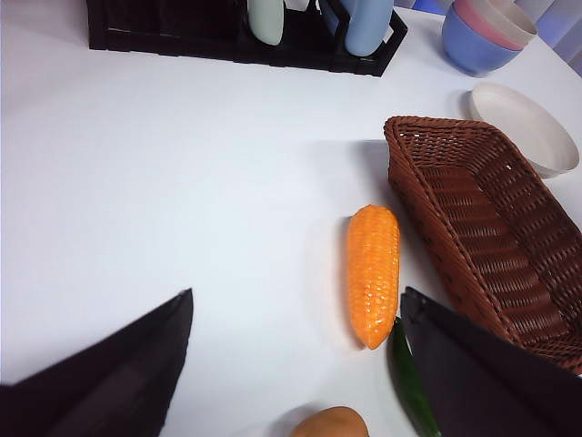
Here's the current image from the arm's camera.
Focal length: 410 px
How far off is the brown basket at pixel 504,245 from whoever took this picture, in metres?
That's 0.468 metres.
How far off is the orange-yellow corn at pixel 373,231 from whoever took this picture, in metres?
That's 0.371 metres.
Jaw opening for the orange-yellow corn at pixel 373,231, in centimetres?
I'd estimate 4.1 centimetres.
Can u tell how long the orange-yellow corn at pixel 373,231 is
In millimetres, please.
About 131 millimetres.
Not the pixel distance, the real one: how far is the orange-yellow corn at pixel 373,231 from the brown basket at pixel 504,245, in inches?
Roughly 7.6 inches.
